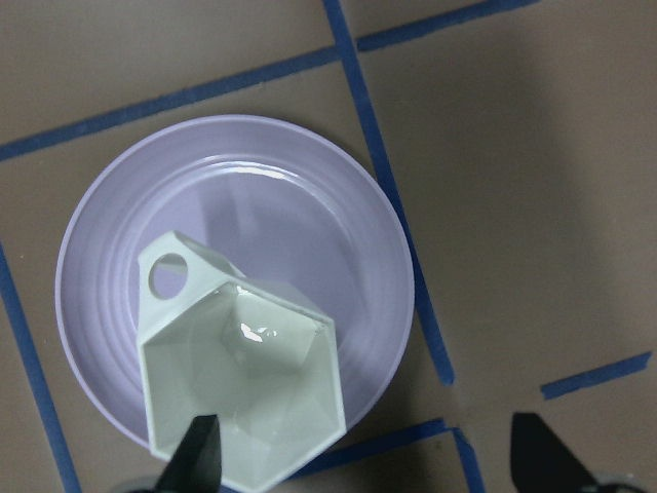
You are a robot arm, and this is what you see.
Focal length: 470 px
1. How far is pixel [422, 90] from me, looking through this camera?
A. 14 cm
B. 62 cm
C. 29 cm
C
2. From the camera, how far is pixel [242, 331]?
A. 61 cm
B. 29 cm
B
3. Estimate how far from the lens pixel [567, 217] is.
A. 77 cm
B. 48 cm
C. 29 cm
C
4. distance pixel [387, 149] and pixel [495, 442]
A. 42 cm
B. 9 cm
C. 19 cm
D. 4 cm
C
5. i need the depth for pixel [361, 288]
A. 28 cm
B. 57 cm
A
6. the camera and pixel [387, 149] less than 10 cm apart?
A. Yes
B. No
B
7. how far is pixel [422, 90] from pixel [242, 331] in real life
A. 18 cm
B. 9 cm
A
